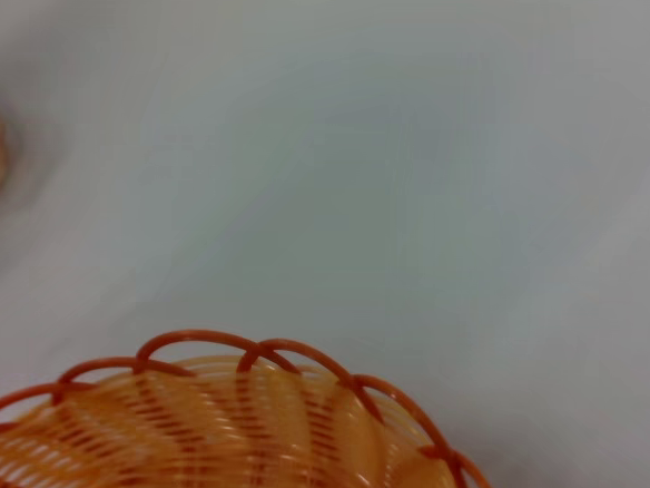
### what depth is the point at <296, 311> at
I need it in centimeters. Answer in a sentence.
The range from the camera to the point at <296, 311> is 25.8 centimetres.

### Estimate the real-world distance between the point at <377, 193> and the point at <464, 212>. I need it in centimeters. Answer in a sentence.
The point at <464, 212> lies at a distance from the point at <377, 193> of about 3.6 centimetres.

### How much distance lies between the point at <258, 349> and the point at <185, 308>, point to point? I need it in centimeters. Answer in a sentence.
distance from the point at <258, 349> to the point at <185, 308> is roughly 3.9 centimetres

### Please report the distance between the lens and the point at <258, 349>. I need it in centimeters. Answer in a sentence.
From the lens, the point at <258, 349> is about 24.8 centimetres away.

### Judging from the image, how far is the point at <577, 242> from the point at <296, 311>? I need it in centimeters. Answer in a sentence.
The Euclidean distance from the point at <577, 242> to the point at <296, 311> measures 10.7 centimetres.

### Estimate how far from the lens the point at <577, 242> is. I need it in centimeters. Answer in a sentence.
From the look of it, the point at <577, 242> is 25.1 centimetres from the camera.

